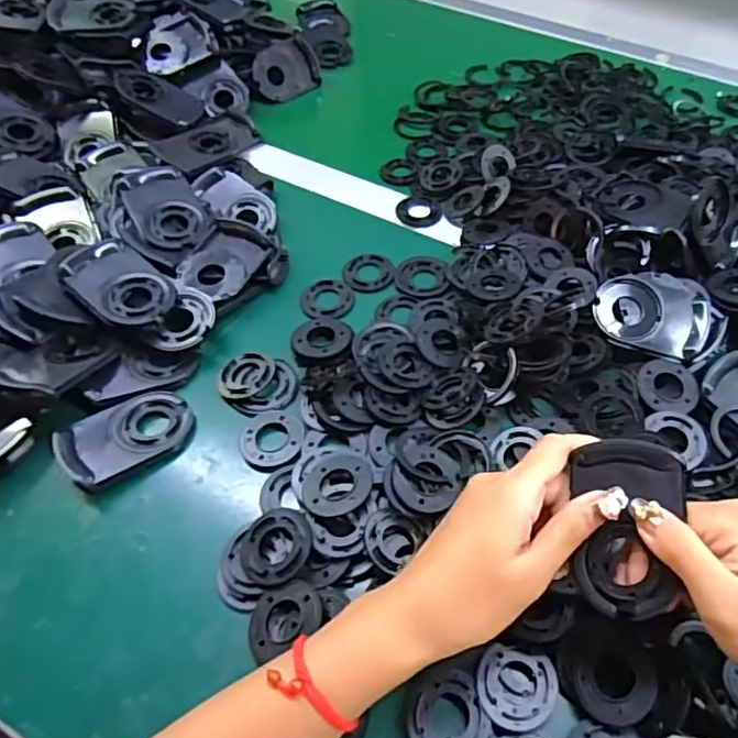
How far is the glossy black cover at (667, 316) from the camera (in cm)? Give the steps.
Edges: (595, 297), (725, 329)
Physical size: about 10.5 cm
Apparent size = sqrt((725 - 595)^2 + (329 - 297)^2) = 134 px
Focal length: about 620 px
Distance from the camera = focal length * physical size / apparent size = 620 * 10.5 / 134 = 48.6 cm
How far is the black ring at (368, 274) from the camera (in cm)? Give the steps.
Edges: (341, 274), (394, 274)
Physical size: about 4.7 cm
Apparent size = 394 - 341 = 53 px
Distance from the camera = focal length * physical size / apparent size = 620 * 4.7 / 53 = 55.0 cm
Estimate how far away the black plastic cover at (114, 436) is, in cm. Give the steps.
Edges: (61, 469), (189, 408)
Physical size: about 9.9 cm
Apparent size = sqrt((189 - 61)^2 + (469 - 408)^2) = 142 px
Distance from the camera = focal length * physical size / apparent size = 620 * 9.9 / 142 = 43.2 cm
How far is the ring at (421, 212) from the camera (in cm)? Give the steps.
Edges: (395, 212), (441, 212)
Physical size: about 4.5 cm
Apparent size = 441 - 395 = 46 px
Distance from the camera = focal length * physical size / apparent size = 620 * 4.5 / 46 = 60.7 cm
